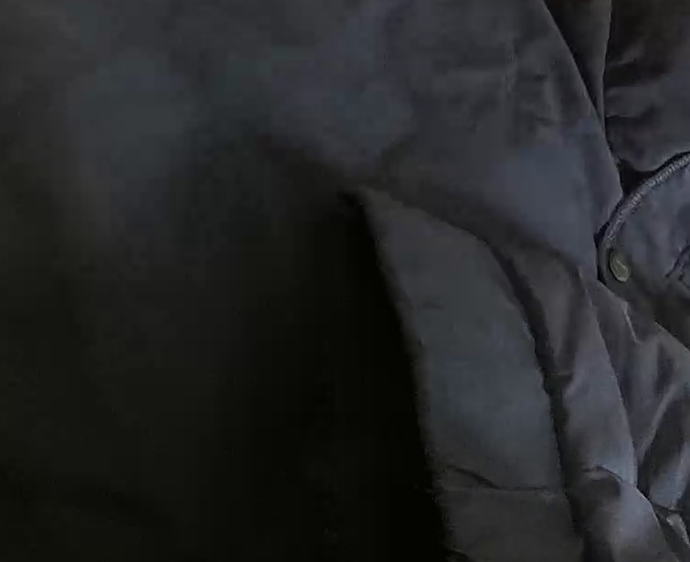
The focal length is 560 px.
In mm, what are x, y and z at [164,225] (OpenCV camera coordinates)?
(-34, -12, 103)

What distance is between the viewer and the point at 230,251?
111 millimetres

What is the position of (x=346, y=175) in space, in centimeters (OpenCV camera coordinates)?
(0.0, -2.5, 13.4)

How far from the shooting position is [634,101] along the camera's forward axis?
0.178 metres

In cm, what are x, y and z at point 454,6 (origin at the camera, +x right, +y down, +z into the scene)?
(2.9, -8.7, 15.9)

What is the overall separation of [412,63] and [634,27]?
0.090m

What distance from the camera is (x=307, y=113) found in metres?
0.129

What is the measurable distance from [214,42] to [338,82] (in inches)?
1.34

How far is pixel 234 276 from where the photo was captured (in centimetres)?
11.0

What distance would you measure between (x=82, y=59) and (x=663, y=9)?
181 mm

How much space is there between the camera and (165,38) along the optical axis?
0.108 metres

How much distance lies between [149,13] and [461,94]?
0.092 m

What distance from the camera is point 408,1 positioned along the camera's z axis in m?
0.152

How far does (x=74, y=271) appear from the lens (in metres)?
0.091

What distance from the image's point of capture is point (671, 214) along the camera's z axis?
197 mm

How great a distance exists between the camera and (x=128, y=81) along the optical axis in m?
0.101
